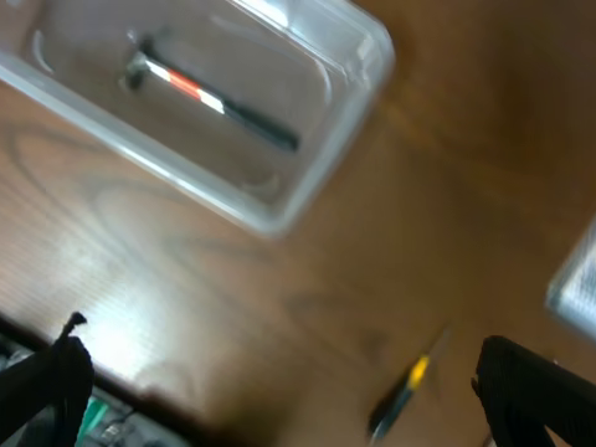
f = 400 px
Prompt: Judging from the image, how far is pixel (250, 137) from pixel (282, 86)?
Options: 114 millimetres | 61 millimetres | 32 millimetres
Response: 61 millimetres

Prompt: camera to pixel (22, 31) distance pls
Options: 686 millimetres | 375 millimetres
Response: 375 millimetres

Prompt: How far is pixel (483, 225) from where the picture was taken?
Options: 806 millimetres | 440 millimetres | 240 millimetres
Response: 440 millimetres

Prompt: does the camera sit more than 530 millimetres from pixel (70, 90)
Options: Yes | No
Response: No

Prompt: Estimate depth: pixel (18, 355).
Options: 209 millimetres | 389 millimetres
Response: 389 millimetres

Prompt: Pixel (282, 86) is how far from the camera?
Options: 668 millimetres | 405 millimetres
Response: 405 millimetres

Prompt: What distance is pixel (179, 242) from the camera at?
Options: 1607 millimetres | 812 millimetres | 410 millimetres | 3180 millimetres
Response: 410 millimetres

